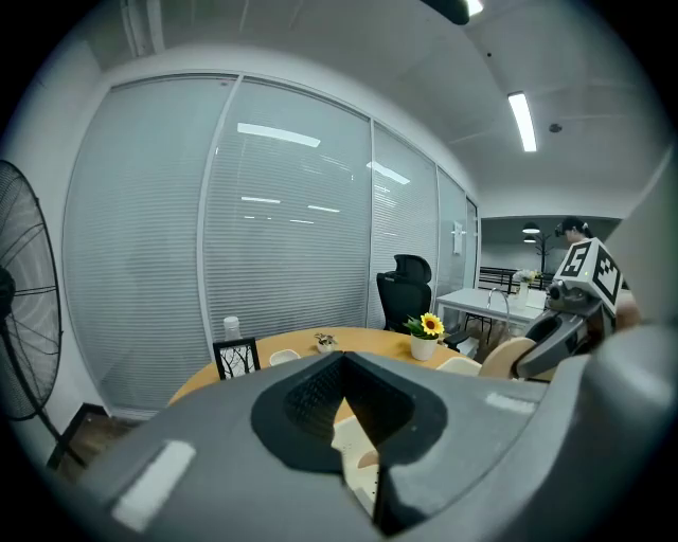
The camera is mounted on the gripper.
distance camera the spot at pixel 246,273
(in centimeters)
I'd estimate 77.9 cm.
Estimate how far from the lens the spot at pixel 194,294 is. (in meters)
0.648 m or so.
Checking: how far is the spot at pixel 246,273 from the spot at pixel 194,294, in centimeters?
The distance is about 29.9 cm.
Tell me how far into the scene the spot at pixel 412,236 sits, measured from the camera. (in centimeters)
About 139.4 cm from the camera.
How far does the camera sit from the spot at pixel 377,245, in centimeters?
It's about 118.4 cm away.
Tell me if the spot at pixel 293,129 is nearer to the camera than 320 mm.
No
